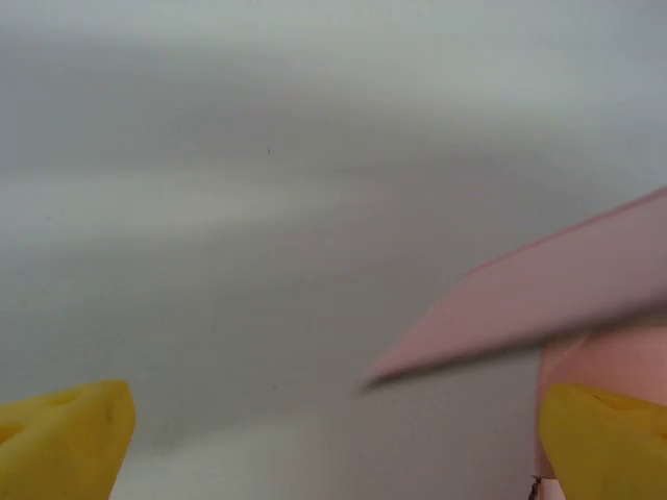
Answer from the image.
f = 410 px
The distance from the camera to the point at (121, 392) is 90 mm.
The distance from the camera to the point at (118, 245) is 176 mm.
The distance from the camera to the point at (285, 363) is 177 mm.
